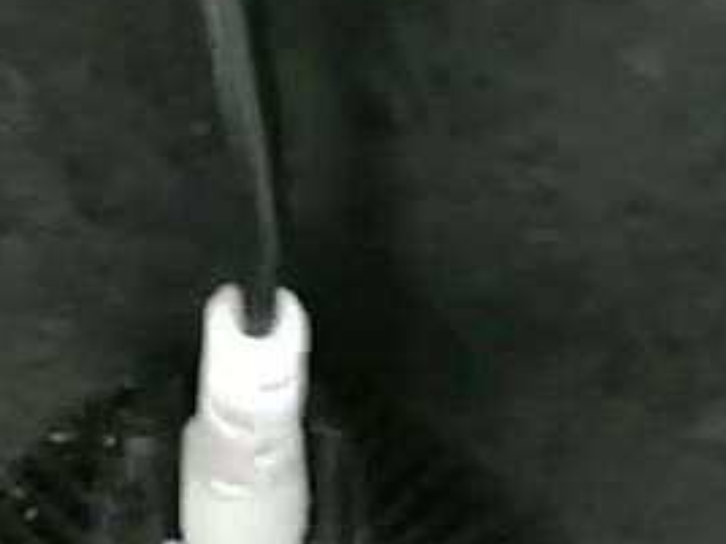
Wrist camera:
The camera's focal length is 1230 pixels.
So which is further, point 464,69 or the small white two-prong plug at 237,534? The small white two-prong plug at 237,534
From this vantage point, how far off is point 648,201? 102mm
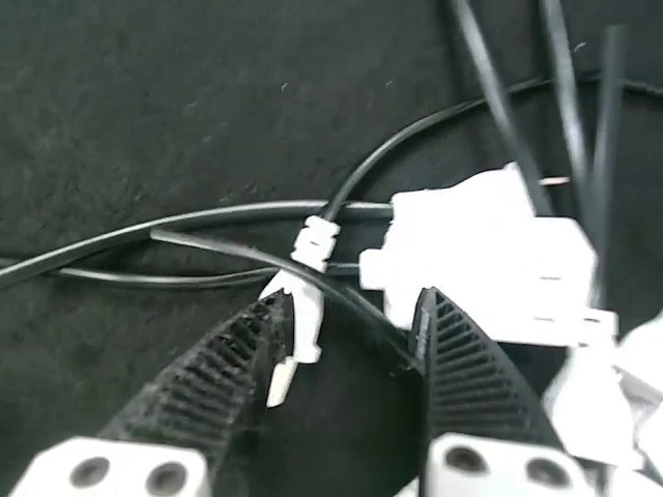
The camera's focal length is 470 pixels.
From this vantage point, how far off is point 185,60? 137mm
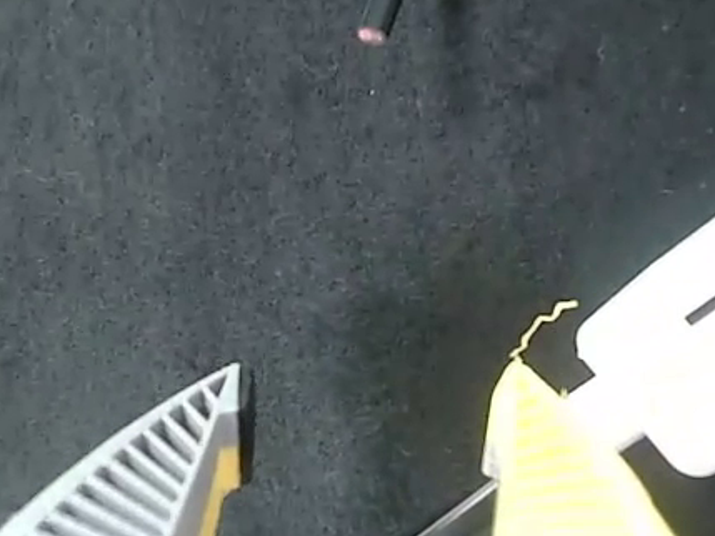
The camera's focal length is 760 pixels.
From this vantage point, how far off is point 180,408? 109mm
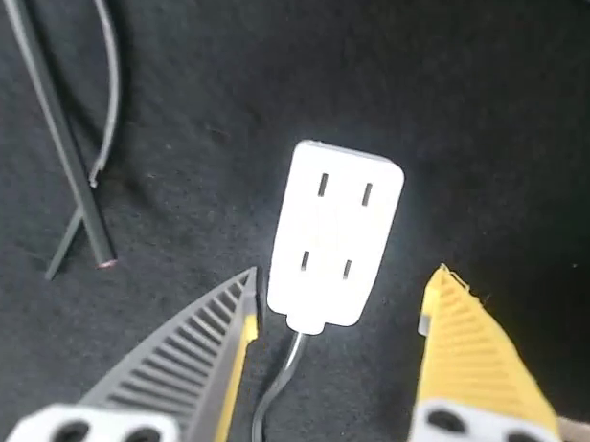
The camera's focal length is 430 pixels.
From this vantage point, how far off is the outlet block at 336,220? 127mm
